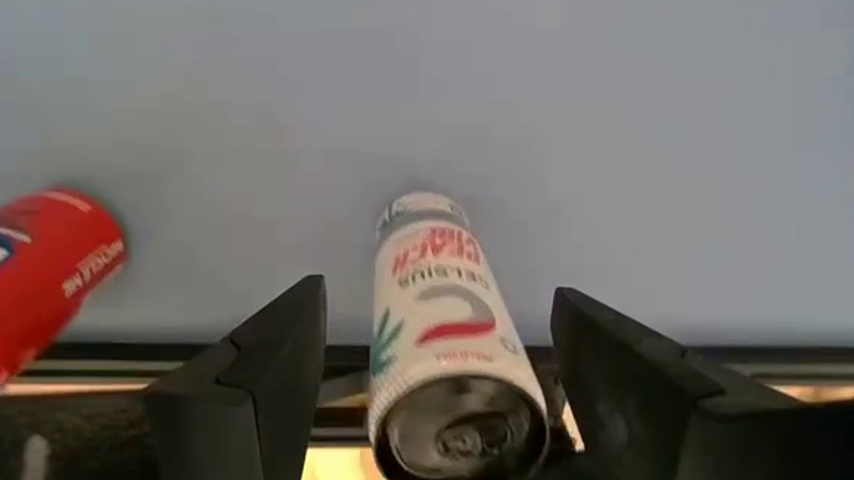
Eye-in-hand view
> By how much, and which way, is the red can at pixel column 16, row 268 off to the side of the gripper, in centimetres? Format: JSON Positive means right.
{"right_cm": -16.8}
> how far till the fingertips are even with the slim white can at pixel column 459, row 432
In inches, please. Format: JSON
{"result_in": 0.6}
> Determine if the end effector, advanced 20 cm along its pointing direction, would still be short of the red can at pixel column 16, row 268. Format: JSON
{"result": false}
